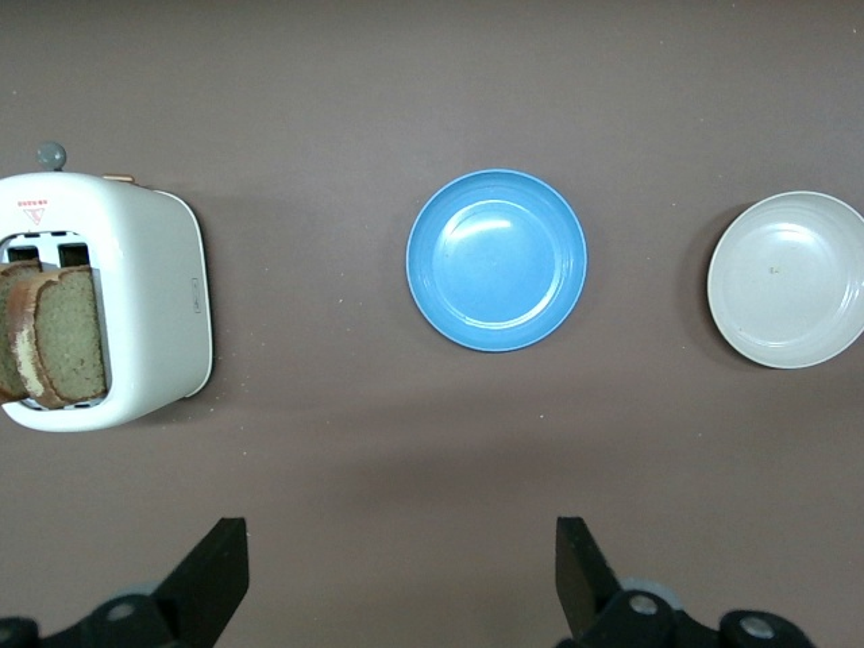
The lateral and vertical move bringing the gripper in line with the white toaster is 10 inches to the left and 2 inches up.
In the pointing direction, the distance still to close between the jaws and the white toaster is 12 inches.
